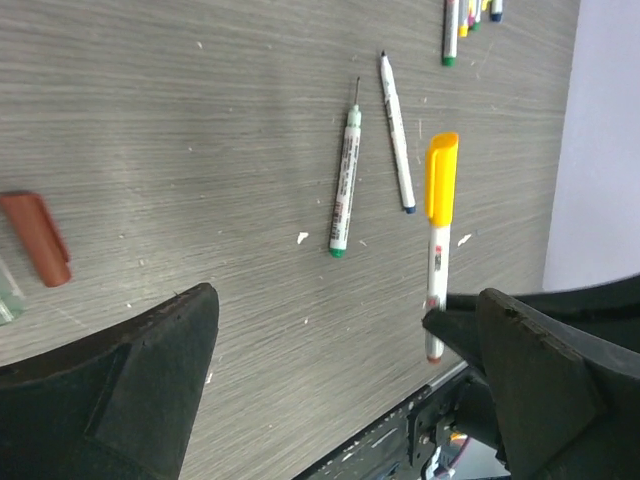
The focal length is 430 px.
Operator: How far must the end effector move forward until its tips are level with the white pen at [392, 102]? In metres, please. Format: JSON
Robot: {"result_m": 0.21}
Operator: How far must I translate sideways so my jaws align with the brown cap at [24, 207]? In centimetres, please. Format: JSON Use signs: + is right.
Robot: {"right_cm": -13}
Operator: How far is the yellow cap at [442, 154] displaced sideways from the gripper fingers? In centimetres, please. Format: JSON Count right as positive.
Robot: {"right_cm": 4}
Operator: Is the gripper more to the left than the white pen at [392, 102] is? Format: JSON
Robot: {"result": true}
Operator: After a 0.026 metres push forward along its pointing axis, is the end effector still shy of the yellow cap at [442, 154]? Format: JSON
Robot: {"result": true}
